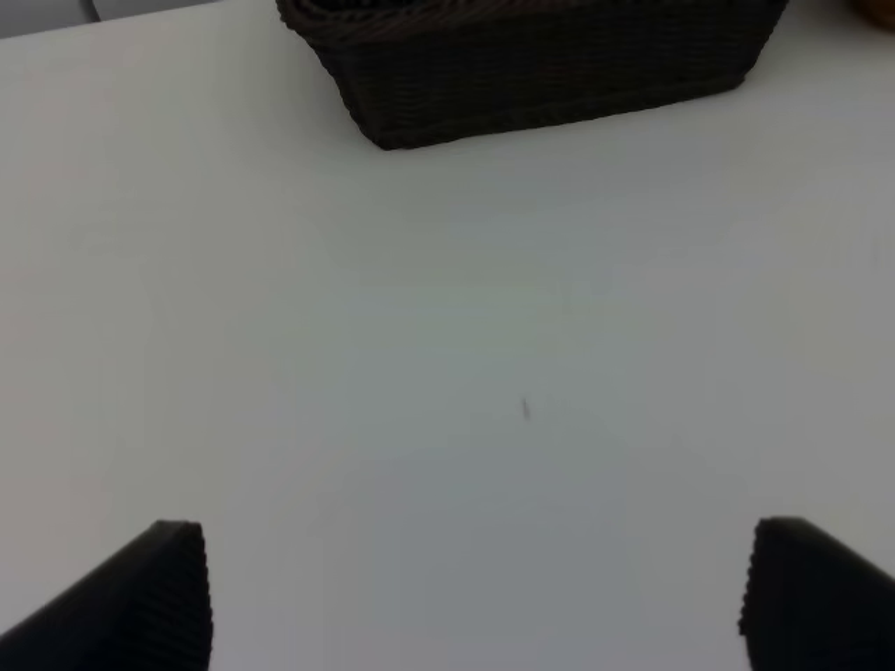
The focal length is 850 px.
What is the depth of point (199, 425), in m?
0.404
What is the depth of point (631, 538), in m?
0.362
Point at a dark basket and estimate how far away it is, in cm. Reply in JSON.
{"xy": [546, 71], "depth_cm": 47.2}
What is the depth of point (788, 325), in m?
0.426
